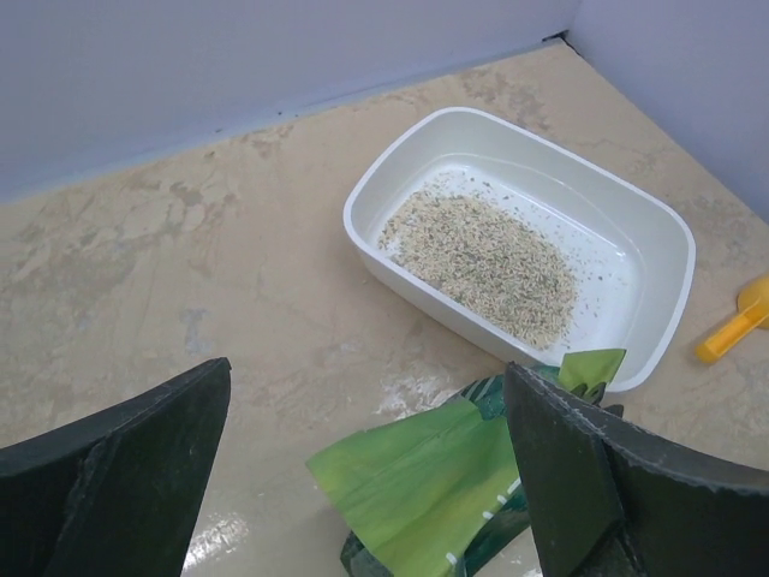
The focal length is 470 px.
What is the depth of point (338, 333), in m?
0.51
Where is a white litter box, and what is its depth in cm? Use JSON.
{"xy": [626, 245], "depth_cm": 58.9}
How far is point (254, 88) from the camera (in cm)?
64.3
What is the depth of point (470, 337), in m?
0.50
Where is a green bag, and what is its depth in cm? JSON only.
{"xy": [425, 489], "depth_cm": 27.9}
